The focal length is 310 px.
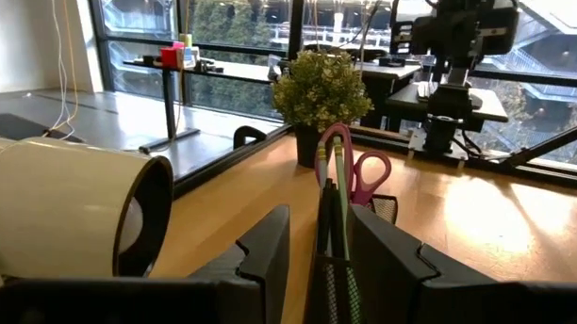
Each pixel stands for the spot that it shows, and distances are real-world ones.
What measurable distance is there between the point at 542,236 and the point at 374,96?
0.677 meters

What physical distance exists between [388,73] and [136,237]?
931mm

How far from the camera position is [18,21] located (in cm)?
388.7

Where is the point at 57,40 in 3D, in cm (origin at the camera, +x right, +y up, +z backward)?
(-322.7, 169.6, -425.1)

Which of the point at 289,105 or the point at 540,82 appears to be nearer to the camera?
the point at 289,105

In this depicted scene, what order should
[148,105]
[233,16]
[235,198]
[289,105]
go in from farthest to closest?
[148,105] → [233,16] → [289,105] → [235,198]

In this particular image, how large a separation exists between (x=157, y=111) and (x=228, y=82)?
1.011 metres

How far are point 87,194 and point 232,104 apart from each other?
372.2 centimetres

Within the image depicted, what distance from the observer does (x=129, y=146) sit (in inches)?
111.82

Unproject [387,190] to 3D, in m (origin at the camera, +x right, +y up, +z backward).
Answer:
(0.175, -0.051, -0.541)

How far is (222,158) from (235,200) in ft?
0.439

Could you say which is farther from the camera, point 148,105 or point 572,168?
point 148,105

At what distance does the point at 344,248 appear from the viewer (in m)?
0.237

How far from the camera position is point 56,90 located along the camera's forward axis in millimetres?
4460

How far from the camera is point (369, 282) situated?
3.29 inches

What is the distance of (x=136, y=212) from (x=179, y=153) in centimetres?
267.9

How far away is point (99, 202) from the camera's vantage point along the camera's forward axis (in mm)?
195

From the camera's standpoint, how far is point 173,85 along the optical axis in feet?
9.355

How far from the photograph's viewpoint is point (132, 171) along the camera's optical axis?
0.688 ft

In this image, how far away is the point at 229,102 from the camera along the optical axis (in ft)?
12.471

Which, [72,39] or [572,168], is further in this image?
[72,39]

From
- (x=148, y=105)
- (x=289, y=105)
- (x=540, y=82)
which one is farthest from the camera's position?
(x=148, y=105)

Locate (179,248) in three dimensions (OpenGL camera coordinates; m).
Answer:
(-0.130, -0.103, -0.362)
